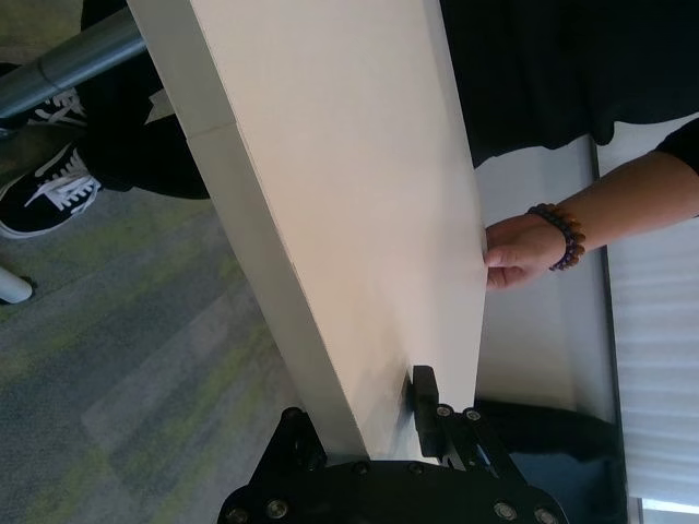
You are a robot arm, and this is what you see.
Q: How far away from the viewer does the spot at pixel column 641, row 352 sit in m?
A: about 1.33 metres
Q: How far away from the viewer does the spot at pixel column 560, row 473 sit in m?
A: about 1.45 metres
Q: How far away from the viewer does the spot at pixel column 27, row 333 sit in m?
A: about 0.75 metres
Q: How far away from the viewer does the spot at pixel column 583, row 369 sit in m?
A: about 1.44 metres
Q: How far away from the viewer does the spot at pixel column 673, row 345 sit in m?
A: about 1.28 metres
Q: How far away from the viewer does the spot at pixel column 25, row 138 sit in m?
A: about 0.79 metres
